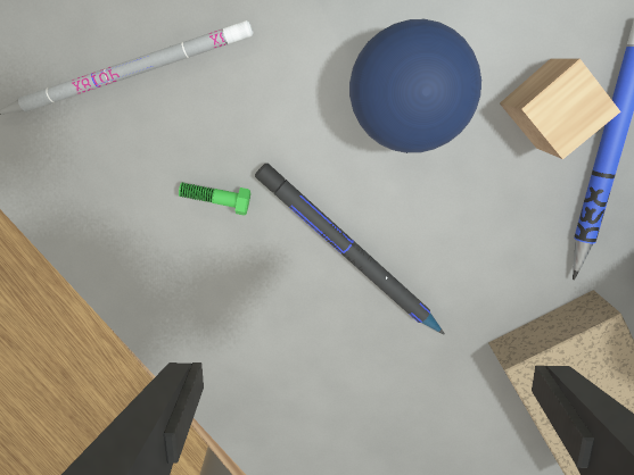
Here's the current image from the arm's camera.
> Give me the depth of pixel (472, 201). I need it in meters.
I'd estimate 0.28 m.
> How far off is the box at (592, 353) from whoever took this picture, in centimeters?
The depth is 27 cm.
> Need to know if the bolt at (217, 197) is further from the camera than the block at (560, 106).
Yes
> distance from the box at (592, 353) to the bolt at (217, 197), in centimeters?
They're about 21 cm apart.
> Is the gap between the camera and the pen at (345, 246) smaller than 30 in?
Yes
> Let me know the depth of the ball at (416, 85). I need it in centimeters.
Estimated at 21 cm.
